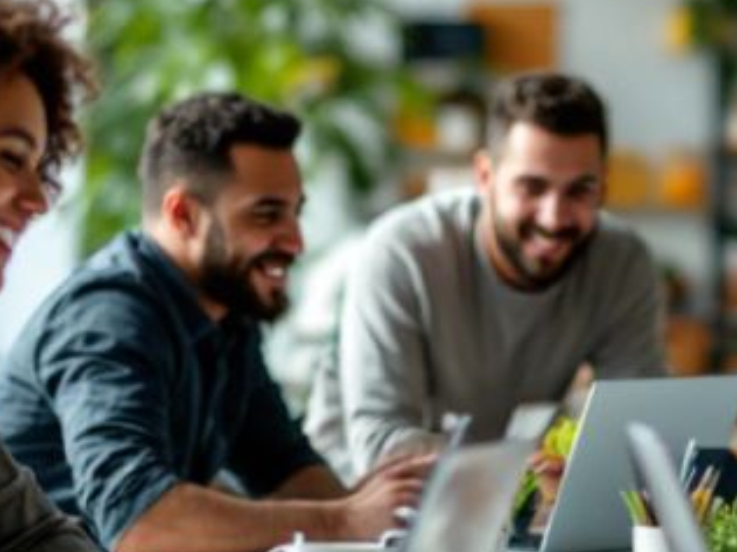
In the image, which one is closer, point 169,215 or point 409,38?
point 169,215

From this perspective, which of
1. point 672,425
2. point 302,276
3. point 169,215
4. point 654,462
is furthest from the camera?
point 302,276

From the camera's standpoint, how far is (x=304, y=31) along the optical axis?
874cm

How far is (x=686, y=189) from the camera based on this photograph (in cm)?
955

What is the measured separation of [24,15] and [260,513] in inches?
32.8

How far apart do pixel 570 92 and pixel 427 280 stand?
0.43 metres

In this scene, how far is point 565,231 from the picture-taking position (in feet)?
14.6

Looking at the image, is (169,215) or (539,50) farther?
(539,50)

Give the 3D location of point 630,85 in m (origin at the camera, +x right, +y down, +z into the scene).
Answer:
(1.00, -0.73, 9.72)

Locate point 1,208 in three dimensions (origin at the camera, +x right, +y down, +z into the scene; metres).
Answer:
(-0.34, -0.06, 2.42)

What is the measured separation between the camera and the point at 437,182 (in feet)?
31.1

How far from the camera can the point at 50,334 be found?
349 centimetres

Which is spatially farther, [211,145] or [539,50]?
[539,50]

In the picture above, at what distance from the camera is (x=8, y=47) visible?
2.43m

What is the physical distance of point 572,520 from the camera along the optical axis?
296 cm

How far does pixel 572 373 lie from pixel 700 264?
539cm

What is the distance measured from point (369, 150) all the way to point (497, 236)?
506cm

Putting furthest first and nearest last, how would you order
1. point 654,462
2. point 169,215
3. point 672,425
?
point 169,215 → point 672,425 → point 654,462

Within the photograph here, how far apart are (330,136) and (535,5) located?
7.32 ft

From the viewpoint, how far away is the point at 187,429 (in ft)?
11.8

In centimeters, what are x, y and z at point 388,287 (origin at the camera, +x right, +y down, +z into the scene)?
(3, 2, 441)

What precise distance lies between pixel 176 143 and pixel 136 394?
0.62m

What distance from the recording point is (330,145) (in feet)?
25.3
